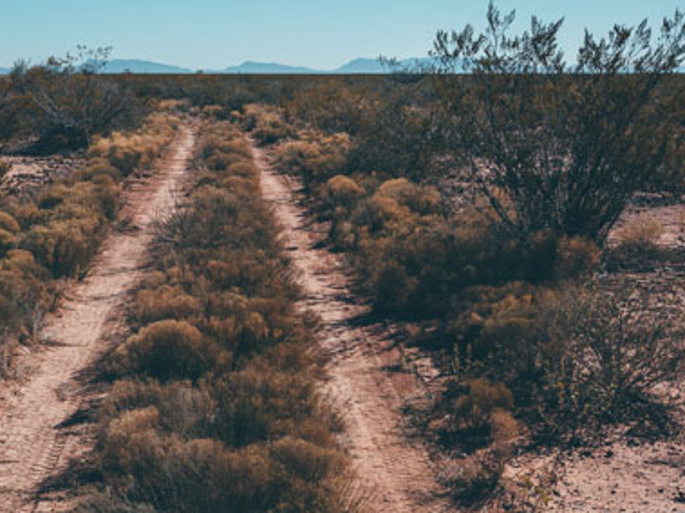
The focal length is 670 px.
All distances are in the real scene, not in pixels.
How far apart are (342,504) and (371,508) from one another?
736mm

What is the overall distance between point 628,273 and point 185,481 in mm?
9377

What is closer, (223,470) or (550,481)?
(223,470)

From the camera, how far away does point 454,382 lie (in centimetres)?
877

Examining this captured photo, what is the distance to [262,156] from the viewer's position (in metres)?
29.8

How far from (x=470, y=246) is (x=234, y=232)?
15.8 feet

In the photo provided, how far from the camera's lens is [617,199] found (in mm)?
12968

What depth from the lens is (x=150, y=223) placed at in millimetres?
16515

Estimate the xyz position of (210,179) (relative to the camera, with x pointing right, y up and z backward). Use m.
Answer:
(-4.30, 2.48, -21.18)

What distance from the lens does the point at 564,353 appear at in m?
8.62

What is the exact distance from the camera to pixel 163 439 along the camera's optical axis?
615cm

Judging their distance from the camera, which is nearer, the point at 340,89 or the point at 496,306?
the point at 496,306

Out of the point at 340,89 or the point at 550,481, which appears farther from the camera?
the point at 340,89

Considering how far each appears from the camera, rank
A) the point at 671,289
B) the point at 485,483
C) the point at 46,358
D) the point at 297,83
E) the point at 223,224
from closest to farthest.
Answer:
the point at 485,483
the point at 46,358
the point at 671,289
the point at 223,224
the point at 297,83

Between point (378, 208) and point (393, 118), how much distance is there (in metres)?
7.94

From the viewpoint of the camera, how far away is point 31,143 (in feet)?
94.9

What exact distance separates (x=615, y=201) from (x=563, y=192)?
32.9 inches

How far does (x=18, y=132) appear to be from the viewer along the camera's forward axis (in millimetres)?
24991

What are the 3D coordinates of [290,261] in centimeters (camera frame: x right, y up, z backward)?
(-111, -9, -1349)

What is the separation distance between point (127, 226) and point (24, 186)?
5428mm

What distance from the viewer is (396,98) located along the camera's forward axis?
25.7 meters

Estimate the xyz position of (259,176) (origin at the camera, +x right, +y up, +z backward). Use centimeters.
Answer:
(-298, 281, -2326)

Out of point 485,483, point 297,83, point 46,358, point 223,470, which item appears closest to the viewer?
point 223,470
